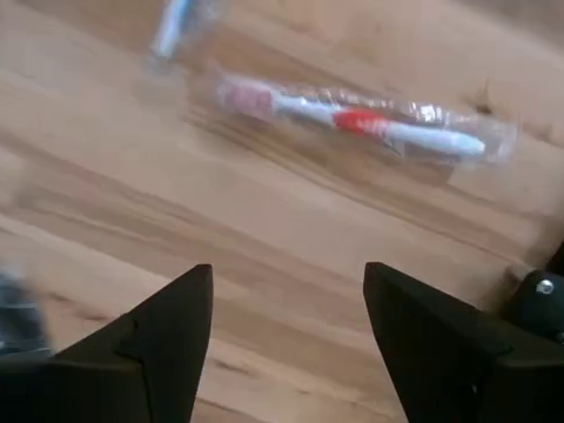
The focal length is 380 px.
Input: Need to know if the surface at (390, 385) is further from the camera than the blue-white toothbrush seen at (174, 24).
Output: Yes
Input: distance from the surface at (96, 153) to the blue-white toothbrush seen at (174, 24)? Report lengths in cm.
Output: I get 9.4 cm.
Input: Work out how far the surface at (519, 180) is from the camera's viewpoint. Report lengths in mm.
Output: It's roughly 247 mm from the lens.
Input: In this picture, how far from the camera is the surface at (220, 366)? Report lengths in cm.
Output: It's 28.1 cm away.
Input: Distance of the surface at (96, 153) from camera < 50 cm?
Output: Yes
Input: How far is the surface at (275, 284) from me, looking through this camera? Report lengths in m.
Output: 0.264 m.
